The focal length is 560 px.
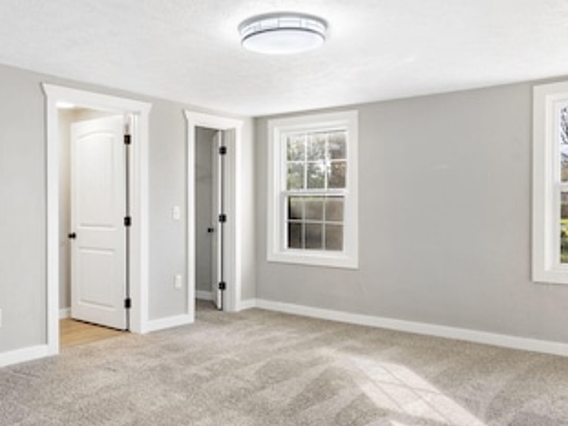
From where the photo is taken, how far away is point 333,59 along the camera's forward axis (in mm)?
4103

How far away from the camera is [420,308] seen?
548 centimetres

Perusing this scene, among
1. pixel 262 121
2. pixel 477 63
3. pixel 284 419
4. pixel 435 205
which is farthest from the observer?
pixel 262 121

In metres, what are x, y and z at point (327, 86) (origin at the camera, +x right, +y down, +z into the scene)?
(0.37, -1.12, 5.00)

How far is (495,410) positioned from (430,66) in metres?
2.46

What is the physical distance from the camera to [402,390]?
3.79 metres

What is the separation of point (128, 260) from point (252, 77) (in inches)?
82.0

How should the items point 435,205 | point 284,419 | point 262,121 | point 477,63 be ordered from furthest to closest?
point 262,121 > point 435,205 > point 477,63 > point 284,419

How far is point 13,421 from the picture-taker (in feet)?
9.74

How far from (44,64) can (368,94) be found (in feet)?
9.54

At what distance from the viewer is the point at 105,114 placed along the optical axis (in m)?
5.42

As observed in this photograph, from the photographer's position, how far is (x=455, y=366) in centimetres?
437

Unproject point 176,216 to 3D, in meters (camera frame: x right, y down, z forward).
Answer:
(-1.11, 0.03, 5.56)

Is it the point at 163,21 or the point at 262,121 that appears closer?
the point at 163,21

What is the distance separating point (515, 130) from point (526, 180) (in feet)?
1.41

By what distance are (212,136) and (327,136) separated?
1.58 metres

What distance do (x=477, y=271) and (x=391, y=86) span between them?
5.93 ft

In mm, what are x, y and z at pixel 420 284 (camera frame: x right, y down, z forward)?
(1279, 676, 5480)

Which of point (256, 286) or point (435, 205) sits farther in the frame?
point (256, 286)

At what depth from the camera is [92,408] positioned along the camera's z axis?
3.21 meters

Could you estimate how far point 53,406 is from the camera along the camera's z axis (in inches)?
127

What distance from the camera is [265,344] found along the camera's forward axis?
16.1 feet

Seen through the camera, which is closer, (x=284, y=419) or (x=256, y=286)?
(x=284, y=419)
